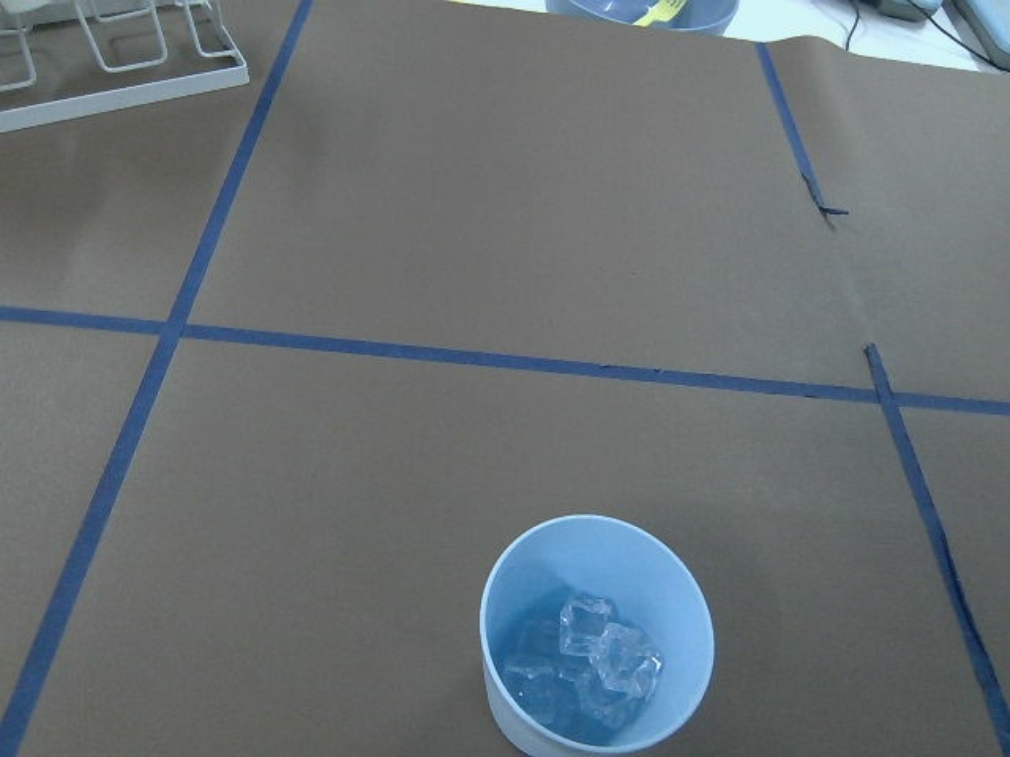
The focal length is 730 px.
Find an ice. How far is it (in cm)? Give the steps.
Pixel: (587, 614)
Endpoints: (587, 595), (587, 655)
Apparent size = 655 - 595 = 60 px
Physical size ≈ 2.3 cm
Depth = focal length · physical size / apparent size = 730 · 2.3 / 60 = 28.0 cm
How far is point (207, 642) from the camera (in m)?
0.302
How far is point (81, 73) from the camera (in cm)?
51.0
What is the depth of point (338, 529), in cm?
33.8
